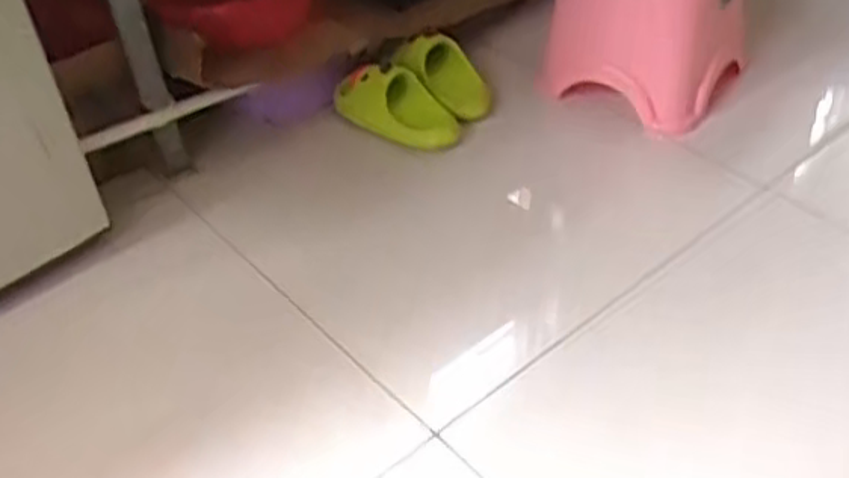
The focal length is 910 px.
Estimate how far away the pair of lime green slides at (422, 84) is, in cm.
129.2
